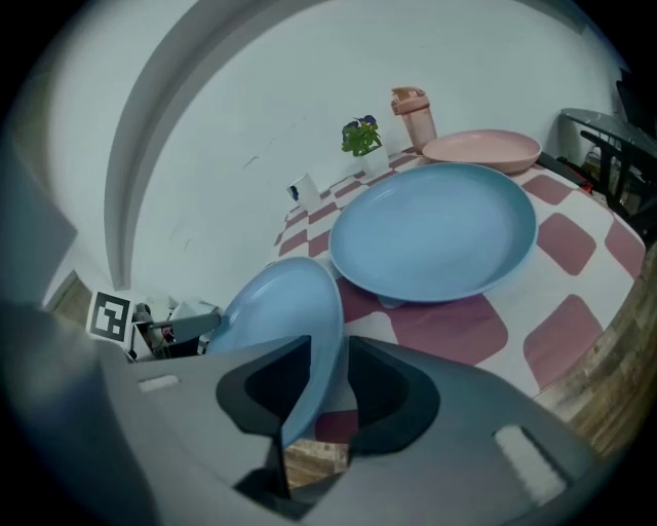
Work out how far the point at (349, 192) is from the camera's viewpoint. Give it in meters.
Estimated at 0.385 m.
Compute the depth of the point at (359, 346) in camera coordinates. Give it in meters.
0.084 m from the camera.
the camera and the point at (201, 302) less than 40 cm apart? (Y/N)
N
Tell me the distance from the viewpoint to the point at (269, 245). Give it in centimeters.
67.8 cm or so.
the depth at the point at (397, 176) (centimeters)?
Close to 23.5 cm.
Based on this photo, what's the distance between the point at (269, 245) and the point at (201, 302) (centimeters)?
They're about 93.5 cm apart.
